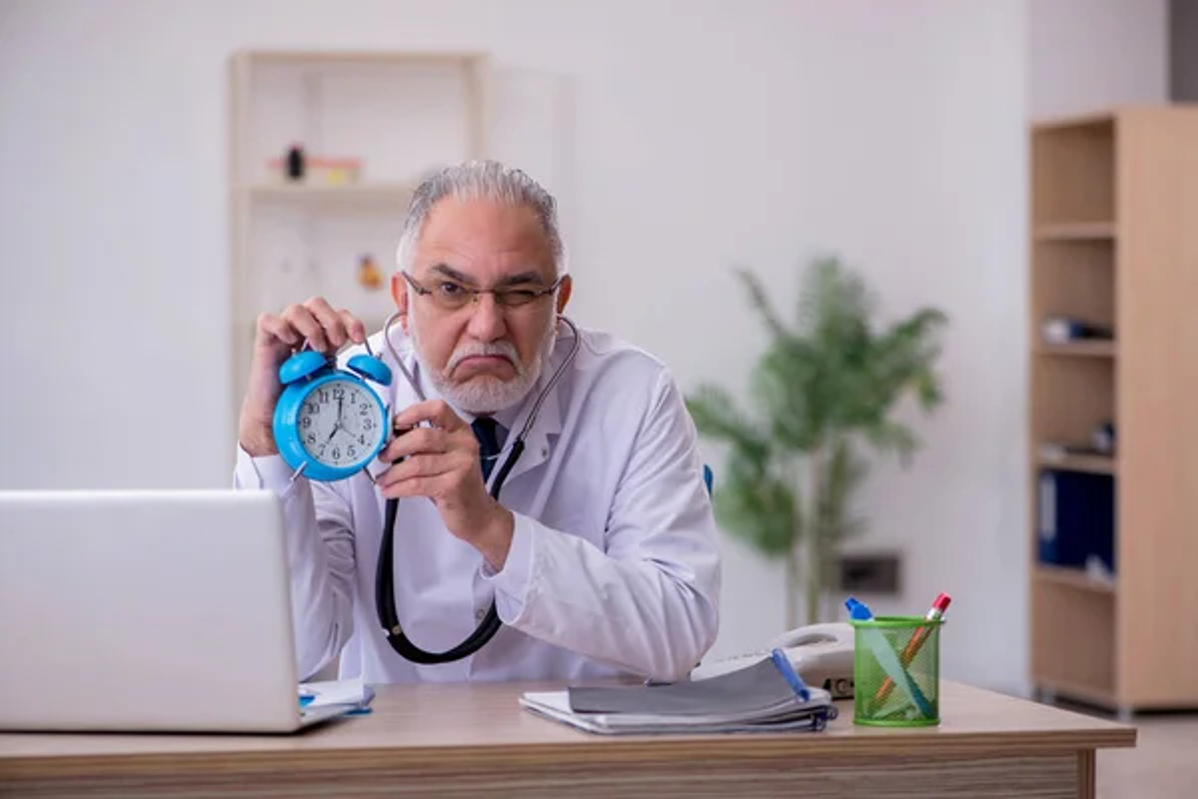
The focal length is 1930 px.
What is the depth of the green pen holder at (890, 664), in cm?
212.9
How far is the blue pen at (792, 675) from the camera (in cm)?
215.6
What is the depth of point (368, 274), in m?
6.25
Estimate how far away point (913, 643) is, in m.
2.13
